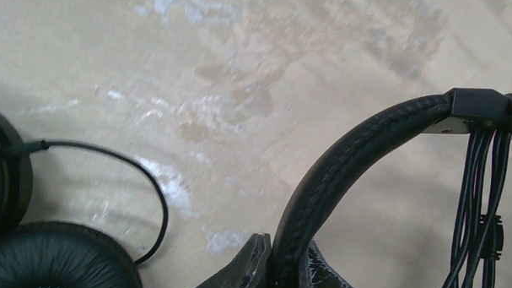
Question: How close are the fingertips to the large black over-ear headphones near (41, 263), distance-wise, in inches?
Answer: 3.5 inches.

